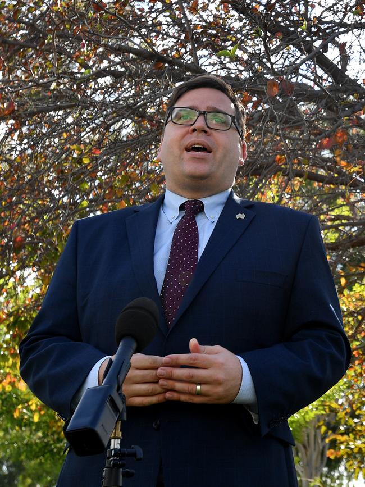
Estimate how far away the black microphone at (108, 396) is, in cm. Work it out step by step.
Opposite edges: (153, 301), (79, 456)
Actual size across the view ~ 22.9 cm
Size in pixels = sqrt((153 - 79)**2 + (456 - 301)**2) = 172 px
Focal length ~ 1280 px
Depth = focal length * actual size / size in pixels = 1280 * 22.9 / 172 = 170.4 cm
